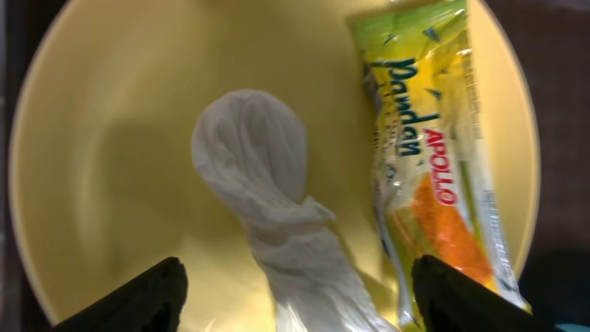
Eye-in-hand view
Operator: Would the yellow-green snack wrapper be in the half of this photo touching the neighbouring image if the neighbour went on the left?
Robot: no
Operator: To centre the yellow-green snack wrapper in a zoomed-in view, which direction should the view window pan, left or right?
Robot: right
